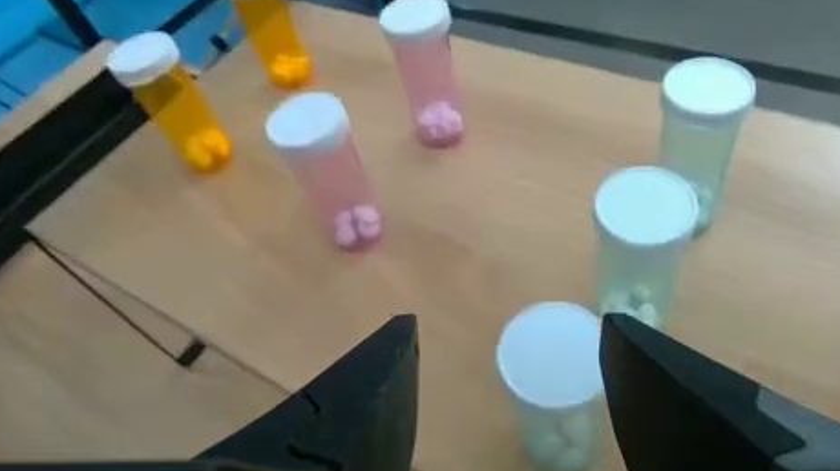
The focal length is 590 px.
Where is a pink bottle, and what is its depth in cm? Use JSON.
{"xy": [307, 126], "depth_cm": 19.1}
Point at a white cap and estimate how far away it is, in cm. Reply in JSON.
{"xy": [550, 338], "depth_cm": 13.3}
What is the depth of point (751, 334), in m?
0.190
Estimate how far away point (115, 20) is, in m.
2.333
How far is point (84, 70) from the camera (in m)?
0.616
